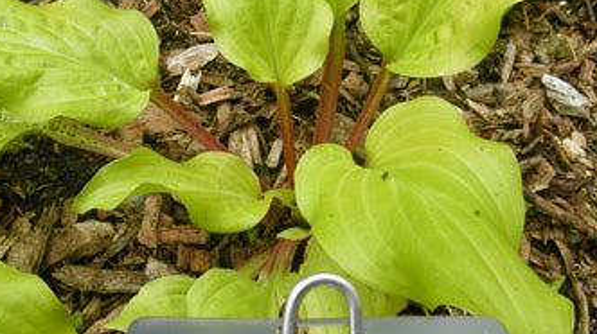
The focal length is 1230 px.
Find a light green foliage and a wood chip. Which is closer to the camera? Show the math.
Light green foliage: pixel (441, 230), depth: about 31.8 cm
Wood chip: pixel (101, 279), depth: about 39.4 cm
Compare the depths: 31.8 < 39.4
Closer to the camera: light green foliage
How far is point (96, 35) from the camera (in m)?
0.384
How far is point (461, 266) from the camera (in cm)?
31.1
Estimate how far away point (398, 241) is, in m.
0.317
